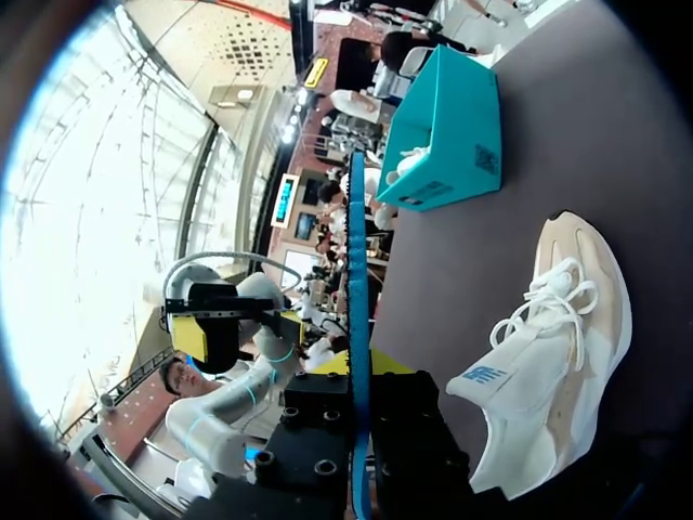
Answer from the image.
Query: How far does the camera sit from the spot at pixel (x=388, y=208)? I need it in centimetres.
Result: approx. 236.4 centimetres
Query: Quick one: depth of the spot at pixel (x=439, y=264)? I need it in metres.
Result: approx. 0.494 metres
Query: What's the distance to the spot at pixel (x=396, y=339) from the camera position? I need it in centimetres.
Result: approx. 64.8 centimetres
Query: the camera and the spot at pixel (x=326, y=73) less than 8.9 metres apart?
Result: yes
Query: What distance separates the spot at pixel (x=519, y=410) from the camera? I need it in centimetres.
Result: approx. 7.5 centimetres
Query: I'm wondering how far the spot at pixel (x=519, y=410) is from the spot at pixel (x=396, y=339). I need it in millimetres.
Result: approx. 593 millimetres
